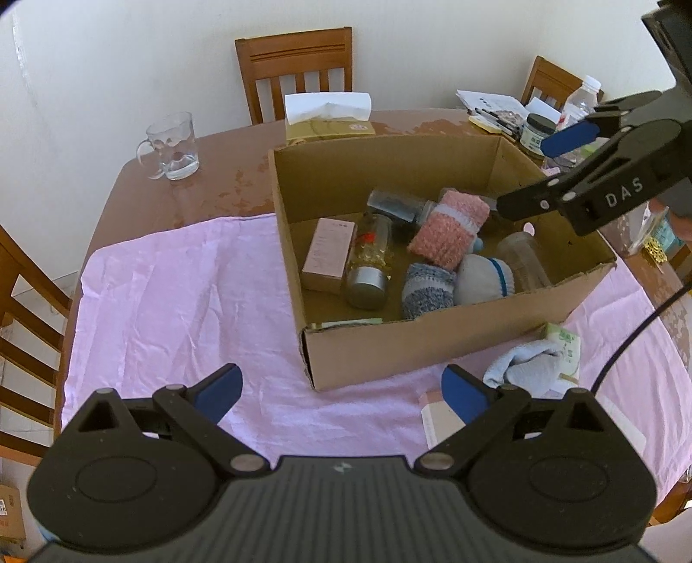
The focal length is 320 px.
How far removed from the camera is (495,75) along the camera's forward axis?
1.07m

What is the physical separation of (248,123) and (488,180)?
37.02 inches

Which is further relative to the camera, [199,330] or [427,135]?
[427,135]

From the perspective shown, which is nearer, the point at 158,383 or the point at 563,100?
the point at 158,383

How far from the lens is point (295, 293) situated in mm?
193

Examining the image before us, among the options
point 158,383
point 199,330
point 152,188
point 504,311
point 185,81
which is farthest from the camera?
point 185,81

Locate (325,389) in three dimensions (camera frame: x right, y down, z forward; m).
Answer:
(-0.014, 0.082, 0.262)

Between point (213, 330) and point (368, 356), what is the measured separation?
162 mm

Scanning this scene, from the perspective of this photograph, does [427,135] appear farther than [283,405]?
Yes

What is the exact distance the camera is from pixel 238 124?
3.321 ft

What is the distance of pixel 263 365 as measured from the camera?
0.28m

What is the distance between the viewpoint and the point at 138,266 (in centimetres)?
34.3

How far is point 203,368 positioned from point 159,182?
37.3cm

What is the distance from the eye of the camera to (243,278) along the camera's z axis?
335 millimetres

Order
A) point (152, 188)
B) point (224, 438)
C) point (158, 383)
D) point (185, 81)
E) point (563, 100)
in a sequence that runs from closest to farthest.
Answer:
point (224, 438), point (158, 383), point (152, 188), point (185, 81), point (563, 100)

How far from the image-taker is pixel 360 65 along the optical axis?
95.5cm

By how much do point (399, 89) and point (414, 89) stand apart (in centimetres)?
6.6

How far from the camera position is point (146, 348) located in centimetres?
27.9

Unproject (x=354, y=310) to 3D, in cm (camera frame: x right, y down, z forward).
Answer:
(1.1, 1.8, 31.2)

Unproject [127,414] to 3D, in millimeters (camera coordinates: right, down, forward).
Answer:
(-59, 34, 70)

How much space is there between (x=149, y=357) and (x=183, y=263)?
0.403 feet

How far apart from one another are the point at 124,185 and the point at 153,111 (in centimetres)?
62.1

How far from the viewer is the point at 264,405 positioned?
0.26m
